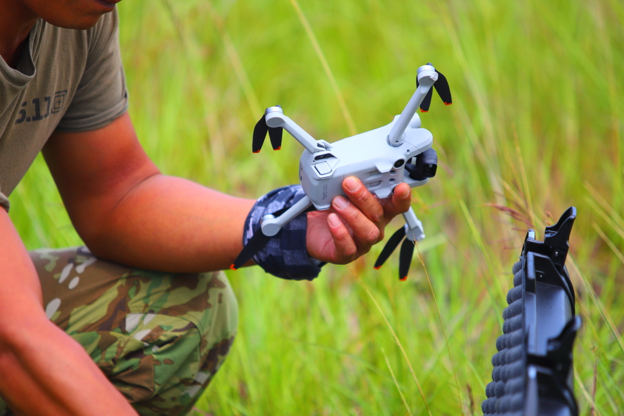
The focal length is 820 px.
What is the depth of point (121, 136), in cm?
104.7
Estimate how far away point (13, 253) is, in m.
0.76
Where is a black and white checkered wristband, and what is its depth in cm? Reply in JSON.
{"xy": [285, 241], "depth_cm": 94.6}
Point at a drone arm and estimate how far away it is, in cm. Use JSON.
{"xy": [413, 104], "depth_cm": 81.4}
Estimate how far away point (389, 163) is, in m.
0.84
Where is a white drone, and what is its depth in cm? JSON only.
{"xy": [360, 162], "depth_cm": 84.2}
